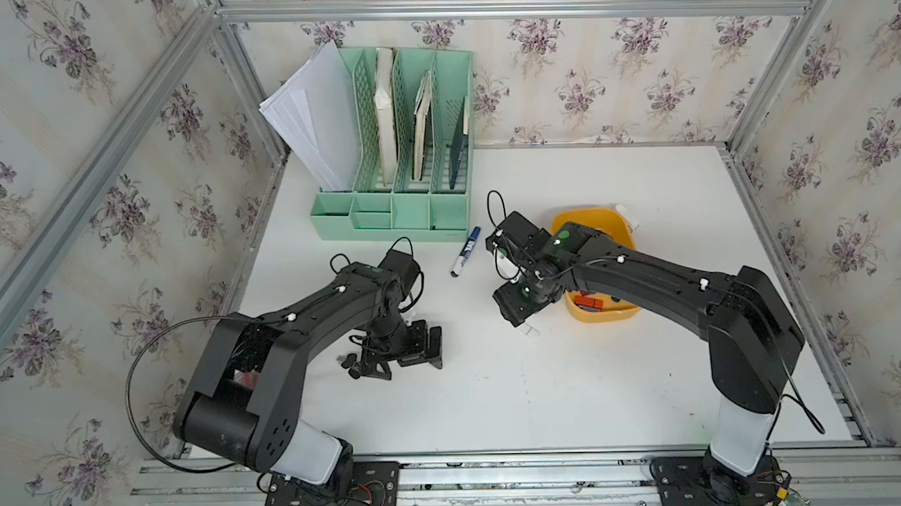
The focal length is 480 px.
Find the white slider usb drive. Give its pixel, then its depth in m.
(488, 379), 0.859 m
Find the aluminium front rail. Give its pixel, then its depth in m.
(866, 480), 0.769 m
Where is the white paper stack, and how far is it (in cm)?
(316, 111), 97.1 cm
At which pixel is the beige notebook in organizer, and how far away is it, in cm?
(424, 96), 103.0 cm
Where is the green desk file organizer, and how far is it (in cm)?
(412, 183), 115.0 cm
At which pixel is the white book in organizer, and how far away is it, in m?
(385, 94), 0.945 m
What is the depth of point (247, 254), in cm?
107.1
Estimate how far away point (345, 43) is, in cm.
104.8
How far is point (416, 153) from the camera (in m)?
1.087
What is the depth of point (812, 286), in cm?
101.5
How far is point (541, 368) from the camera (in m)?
0.879
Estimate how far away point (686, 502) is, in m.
0.732
